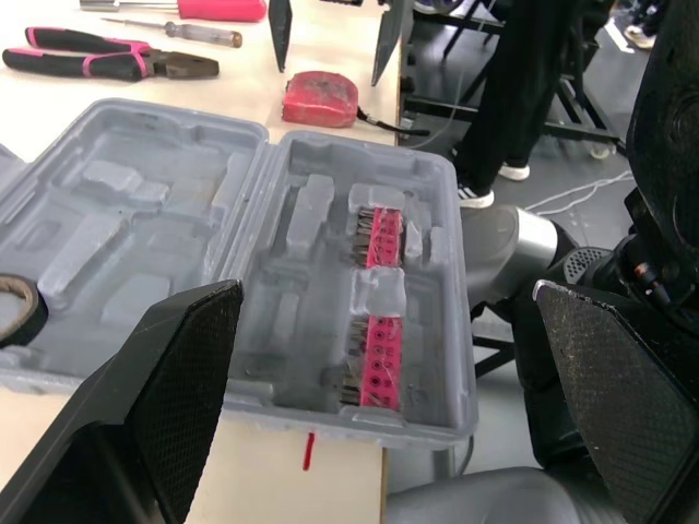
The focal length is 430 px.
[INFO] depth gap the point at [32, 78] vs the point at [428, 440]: 6.2 inches
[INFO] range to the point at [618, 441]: 2.8 inches
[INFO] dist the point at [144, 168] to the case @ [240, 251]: 4.1 inches
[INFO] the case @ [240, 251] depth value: 8.8 inches
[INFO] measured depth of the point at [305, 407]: 7.3 inches
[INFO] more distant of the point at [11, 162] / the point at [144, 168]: the point at [144, 168]
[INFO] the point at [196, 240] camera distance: 9.4 inches
